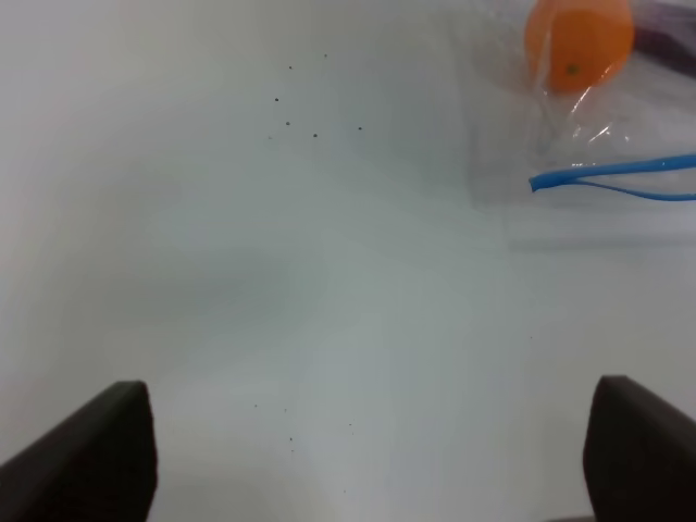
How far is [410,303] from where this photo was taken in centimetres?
39.8

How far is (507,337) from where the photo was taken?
38.4 cm

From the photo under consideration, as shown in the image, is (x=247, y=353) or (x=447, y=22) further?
(x=447, y=22)

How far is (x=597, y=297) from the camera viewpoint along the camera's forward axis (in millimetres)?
395

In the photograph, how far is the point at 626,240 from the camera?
0.41 m

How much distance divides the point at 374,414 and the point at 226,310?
0.362ft

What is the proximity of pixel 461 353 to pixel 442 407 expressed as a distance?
0.03 metres

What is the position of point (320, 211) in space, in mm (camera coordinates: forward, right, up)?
(438, -18, 30)

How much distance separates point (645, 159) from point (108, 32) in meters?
0.42

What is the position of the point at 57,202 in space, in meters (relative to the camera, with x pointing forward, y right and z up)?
(0.452, -0.196, 0.037)

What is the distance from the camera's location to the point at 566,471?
343mm

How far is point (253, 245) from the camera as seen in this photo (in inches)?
16.78

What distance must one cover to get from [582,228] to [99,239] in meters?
0.31

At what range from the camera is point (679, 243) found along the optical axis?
16.25 inches

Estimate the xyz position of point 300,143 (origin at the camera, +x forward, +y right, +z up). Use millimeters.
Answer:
(471, -33, 81)

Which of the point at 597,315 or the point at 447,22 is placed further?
the point at 447,22

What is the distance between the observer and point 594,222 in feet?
1.39

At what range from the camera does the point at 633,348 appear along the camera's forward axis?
0.38 metres

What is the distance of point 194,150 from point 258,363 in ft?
0.57

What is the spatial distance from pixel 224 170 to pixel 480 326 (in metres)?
0.20
